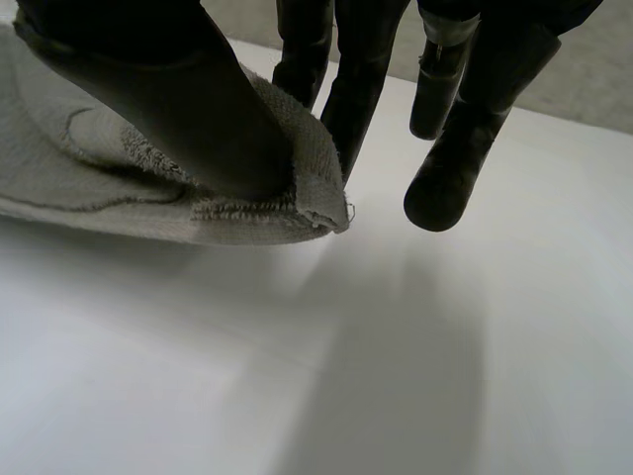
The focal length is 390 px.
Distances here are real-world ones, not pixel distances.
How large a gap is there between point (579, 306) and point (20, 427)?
279 mm

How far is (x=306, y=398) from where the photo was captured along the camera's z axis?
6.33 inches

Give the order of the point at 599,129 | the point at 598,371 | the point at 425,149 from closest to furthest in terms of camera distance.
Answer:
the point at 598,371, the point at 425,149, the point at 599,129

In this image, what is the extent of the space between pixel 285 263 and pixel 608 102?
552 millimetres

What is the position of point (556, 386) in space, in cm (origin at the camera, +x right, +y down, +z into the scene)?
(11.4, 7.2, 18.2)

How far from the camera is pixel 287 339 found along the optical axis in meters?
0.182

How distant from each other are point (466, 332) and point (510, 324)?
2.9 centimetres

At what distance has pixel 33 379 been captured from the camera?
15.3 cm

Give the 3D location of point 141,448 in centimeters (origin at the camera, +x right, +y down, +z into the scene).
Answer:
(-6.2, 7.7, 13.9)

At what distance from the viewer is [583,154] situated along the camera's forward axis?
434mm

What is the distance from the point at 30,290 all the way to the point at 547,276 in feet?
0.952

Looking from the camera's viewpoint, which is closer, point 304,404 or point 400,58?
point 304,404

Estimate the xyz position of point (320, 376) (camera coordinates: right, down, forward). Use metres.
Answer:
(0.003, 0.062, 0.169)

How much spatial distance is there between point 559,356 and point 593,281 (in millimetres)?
83

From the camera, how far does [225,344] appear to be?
0.176 metres

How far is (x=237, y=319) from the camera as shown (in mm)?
188

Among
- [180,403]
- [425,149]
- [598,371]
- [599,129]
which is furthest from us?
[599,129]

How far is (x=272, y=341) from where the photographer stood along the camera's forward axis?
0.591 ft

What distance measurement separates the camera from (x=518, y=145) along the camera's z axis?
1.415 feet

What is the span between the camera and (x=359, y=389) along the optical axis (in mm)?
167

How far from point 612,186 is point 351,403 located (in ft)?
1.197

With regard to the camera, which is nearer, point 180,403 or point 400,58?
point 180,403

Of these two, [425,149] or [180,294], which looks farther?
[425,149]
